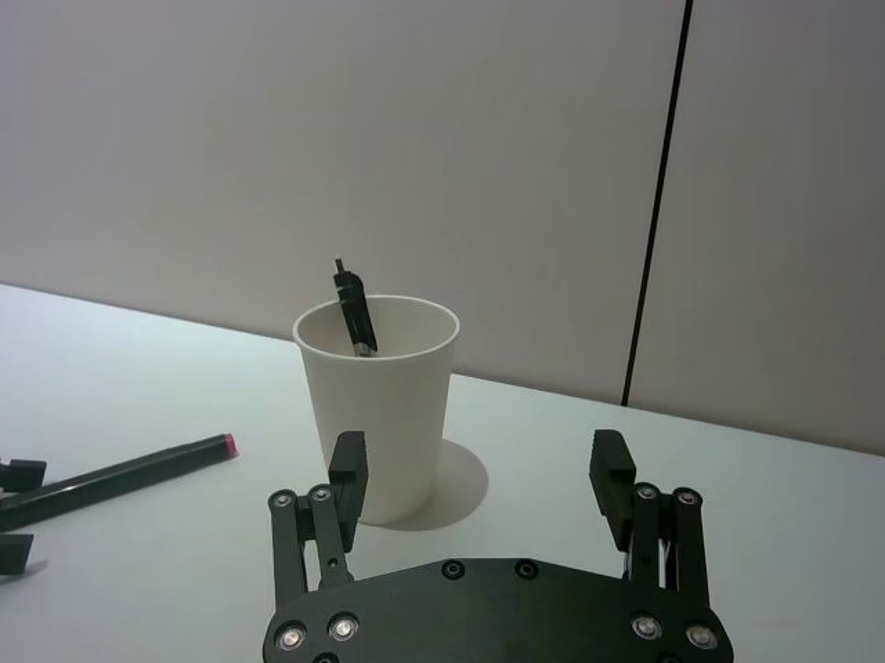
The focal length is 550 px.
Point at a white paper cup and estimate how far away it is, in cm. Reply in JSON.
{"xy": [392, 394], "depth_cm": 26.4}
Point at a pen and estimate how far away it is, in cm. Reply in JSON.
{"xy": [349, 283], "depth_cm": 31.8}
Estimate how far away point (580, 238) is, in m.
0.406
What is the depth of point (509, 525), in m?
0.313
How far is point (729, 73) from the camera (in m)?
0.334
